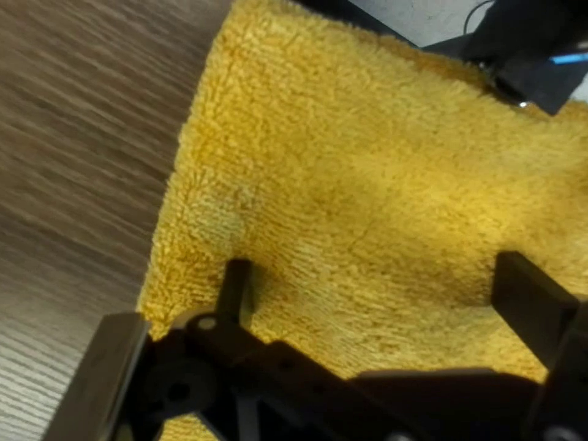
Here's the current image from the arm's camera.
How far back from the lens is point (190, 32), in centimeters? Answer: Roughly 14.3 cm
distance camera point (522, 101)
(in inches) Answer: Roughly 5.1 in
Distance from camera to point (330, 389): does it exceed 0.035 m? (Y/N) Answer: Y
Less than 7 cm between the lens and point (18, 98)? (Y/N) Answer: N
